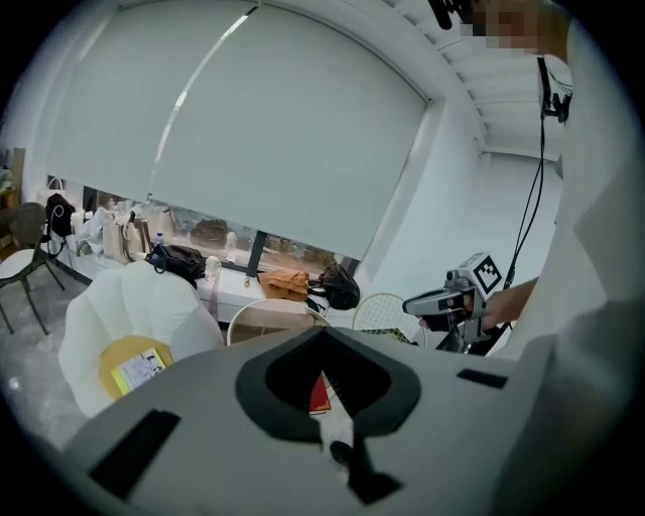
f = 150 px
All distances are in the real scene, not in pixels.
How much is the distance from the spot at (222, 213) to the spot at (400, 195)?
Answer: 137.2 cm
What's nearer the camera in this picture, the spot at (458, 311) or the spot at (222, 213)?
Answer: The spot at (458, 311)
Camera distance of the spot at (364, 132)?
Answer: 93.0 cm
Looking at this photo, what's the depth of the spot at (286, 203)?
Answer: 96.5 cm
